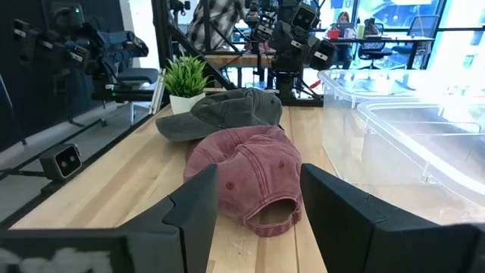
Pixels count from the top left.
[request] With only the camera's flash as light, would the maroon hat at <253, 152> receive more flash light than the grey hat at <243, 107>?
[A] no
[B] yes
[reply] B
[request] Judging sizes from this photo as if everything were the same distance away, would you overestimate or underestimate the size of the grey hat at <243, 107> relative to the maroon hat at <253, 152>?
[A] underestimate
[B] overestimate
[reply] A
